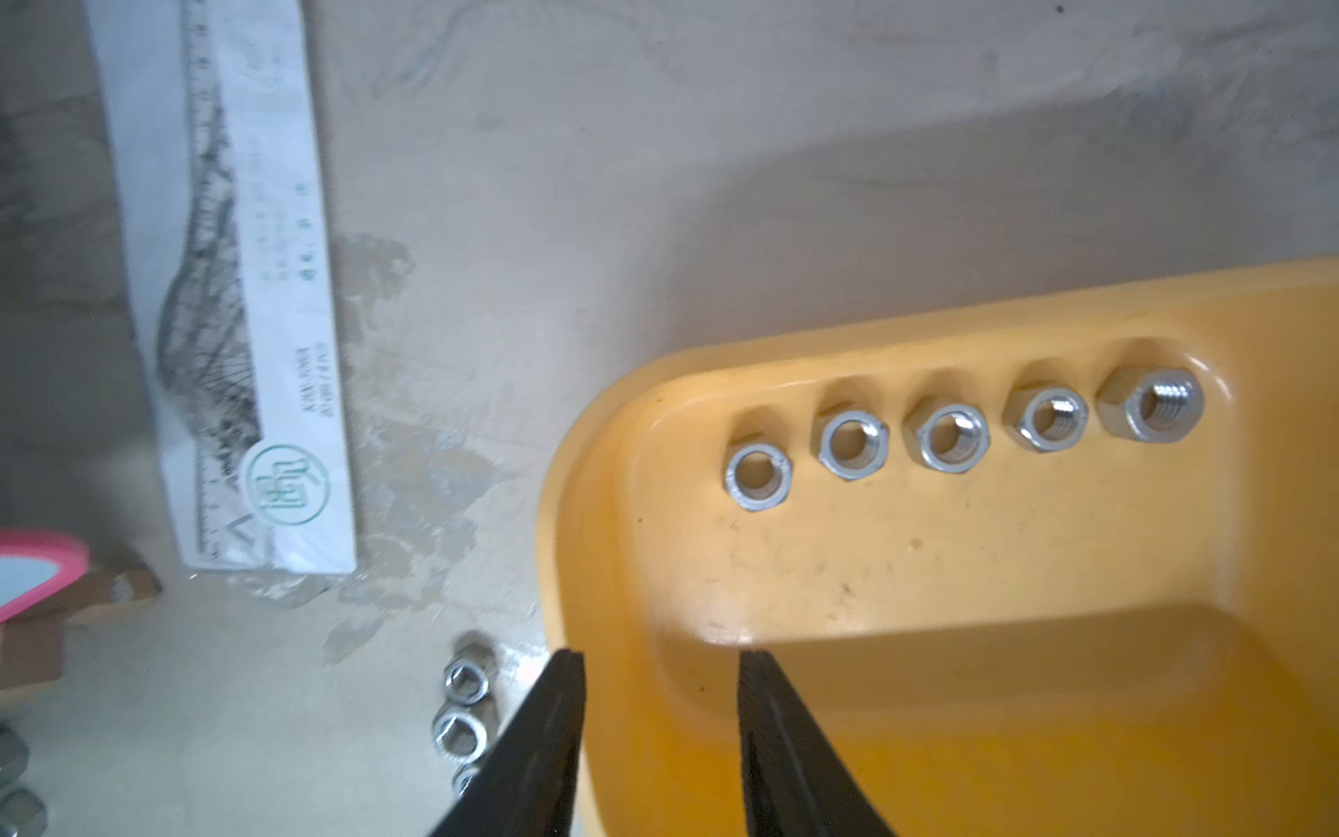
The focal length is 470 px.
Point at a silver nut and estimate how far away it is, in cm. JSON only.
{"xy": [1151, 402], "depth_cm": 16.6}
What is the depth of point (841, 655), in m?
0.19
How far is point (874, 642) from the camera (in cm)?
18.8
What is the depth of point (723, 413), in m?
0.18
